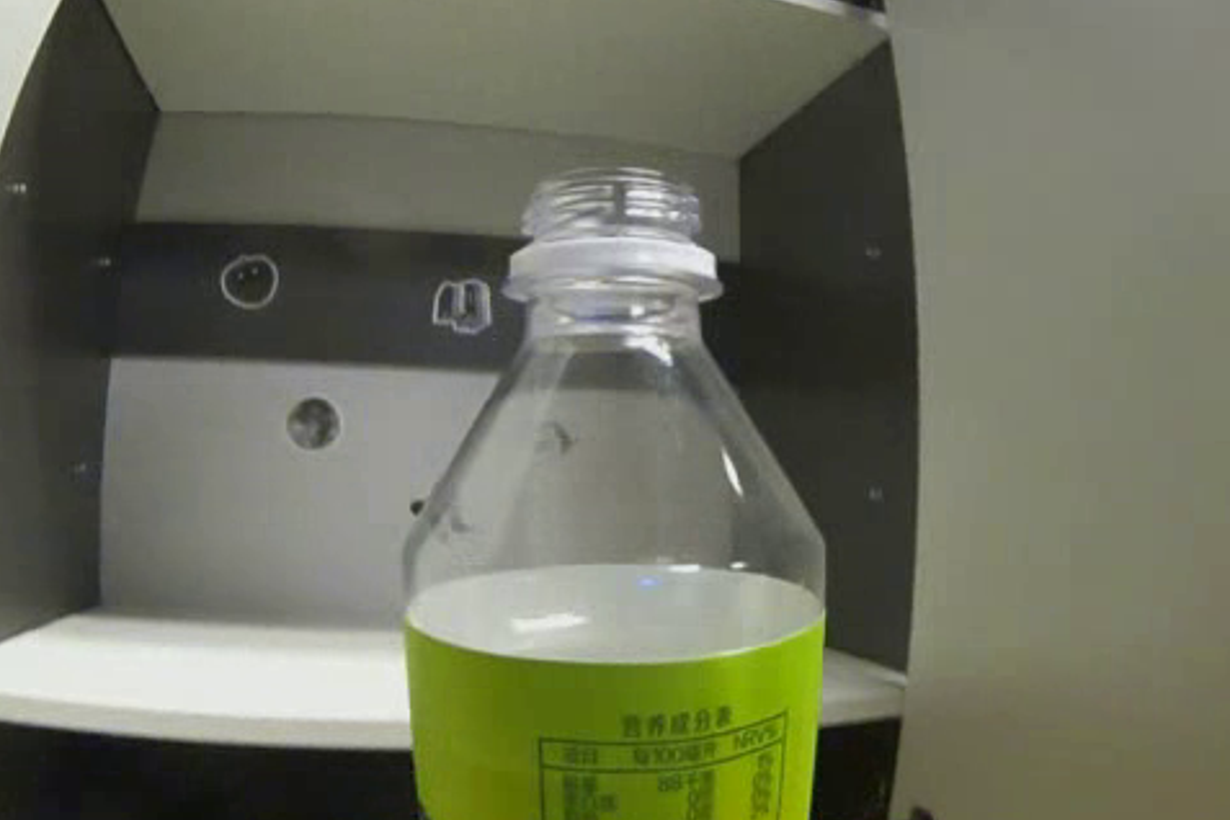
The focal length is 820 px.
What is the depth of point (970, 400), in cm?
37.9
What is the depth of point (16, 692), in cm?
28.3
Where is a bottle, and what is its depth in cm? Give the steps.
Location: (609, 560)
Endpoints: (408, 675), (821, 675)
Apparent span = 821 - 408 = 413 px
Real span ~ 5.4 cm
Depth = focal length * real span / apparent span = 820 * 5.4 / 413 = 10.7 cm
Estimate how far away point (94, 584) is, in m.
0.518
